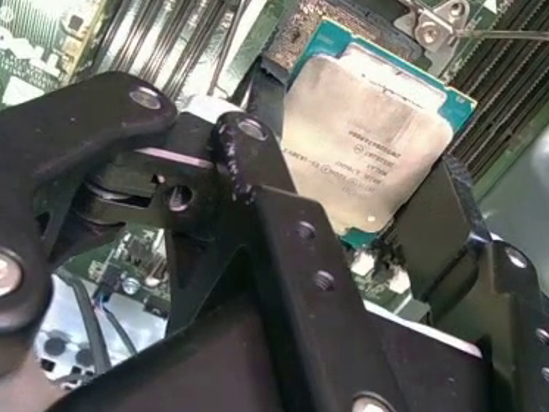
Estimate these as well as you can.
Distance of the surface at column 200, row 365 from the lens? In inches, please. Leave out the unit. 2.7
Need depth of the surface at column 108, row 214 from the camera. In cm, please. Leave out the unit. 10.3
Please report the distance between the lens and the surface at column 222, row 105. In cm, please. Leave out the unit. 12.8
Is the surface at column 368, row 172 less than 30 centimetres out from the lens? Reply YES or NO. YES.
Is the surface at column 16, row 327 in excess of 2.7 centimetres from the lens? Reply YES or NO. YES.
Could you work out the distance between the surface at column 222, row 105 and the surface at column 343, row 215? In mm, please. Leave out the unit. 49
